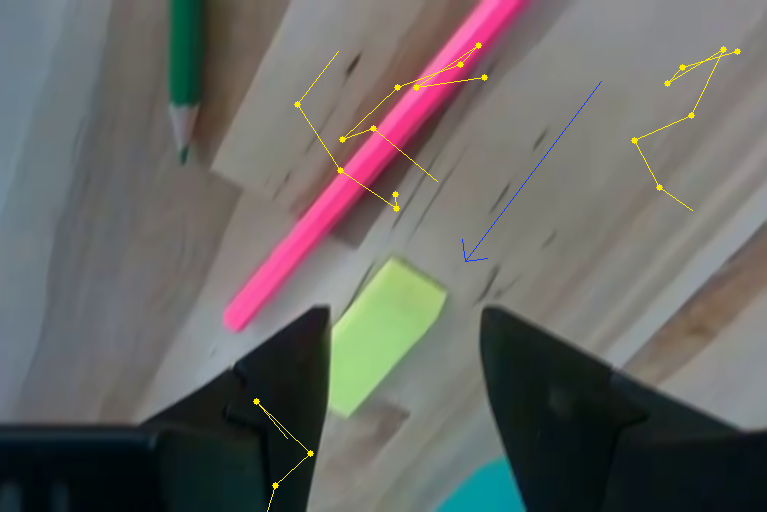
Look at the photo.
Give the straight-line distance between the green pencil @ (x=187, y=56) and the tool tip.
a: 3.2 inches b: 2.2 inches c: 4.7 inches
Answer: a
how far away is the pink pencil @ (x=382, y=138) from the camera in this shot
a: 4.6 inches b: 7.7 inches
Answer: a
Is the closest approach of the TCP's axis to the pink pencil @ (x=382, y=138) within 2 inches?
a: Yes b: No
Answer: a
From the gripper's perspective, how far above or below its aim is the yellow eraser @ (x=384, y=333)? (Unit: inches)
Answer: down 0.7 inches
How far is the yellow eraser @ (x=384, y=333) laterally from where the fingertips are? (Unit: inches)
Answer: left 0.2 inches
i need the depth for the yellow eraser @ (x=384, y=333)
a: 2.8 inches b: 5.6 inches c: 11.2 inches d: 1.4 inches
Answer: b
